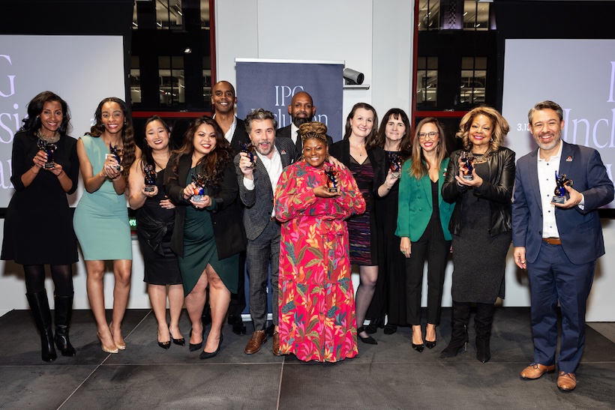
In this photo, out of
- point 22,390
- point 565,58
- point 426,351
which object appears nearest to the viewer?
point 22,390

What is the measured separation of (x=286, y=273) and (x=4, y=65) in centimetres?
349

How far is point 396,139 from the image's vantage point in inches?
155

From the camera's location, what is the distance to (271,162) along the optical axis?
379cm

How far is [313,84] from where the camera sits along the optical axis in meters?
4.64

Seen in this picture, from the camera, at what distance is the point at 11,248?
3.72 m

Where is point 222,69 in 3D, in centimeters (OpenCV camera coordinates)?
(-88, -141, 508)

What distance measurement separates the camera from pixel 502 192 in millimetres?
3422

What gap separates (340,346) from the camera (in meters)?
3.62

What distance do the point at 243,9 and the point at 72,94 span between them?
190 centimetres

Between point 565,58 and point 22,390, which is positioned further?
point 565,58

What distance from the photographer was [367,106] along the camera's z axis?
382 centimetres

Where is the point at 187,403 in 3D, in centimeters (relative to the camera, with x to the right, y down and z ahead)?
(-75, 124, 305)

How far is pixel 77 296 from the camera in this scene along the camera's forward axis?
16.9 feet

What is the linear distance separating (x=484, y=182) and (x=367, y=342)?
1.63 metres

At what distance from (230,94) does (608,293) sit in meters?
4.20

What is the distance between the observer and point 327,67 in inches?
183

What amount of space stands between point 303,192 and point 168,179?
102 cm

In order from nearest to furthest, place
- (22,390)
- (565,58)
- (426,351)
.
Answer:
(22,390) → (426,351) → (565,58)

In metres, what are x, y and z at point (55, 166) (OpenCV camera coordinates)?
(-1.79, -0.28, 3.48)

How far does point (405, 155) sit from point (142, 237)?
7.18ft

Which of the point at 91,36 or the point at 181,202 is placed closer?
the point at 181,202
